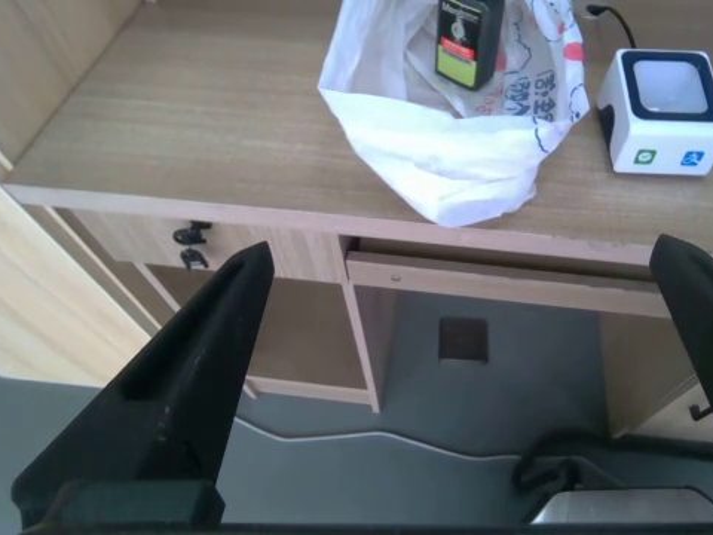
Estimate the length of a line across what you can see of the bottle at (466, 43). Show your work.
True size ~ 6.5 cm
Endpoints: (436, 42), (497, 45)
Apparent size = sqrt((497 - 436)**2 + (45 - 42)**2) = 61 px
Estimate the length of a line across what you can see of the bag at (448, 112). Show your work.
True size ~ 22.8 cm
Endpoints: (333, 112), (584, 112)
Apparent size = 584 - 333 = 251 px
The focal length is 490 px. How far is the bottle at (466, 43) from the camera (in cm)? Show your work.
Distance = focal length * true size / apparent size = 490 * 6.5 / 61 = 52.2 cm
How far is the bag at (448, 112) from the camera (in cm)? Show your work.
Distance = focal length * true size / apparent size = 490 * 22.8 / 251 = 44.5 cm
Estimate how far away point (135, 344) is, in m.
0.79
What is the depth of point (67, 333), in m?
0.79
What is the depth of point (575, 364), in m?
1.14
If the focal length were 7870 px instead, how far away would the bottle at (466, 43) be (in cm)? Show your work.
Distance = focal length * true size / apparent size = 7870 * 6.5 / 61 = 838.6 cm
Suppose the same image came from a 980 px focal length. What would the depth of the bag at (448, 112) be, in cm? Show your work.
Distance = focal length * true size / apparent size = 980 * 22.8 / 251 = 89.0 cm
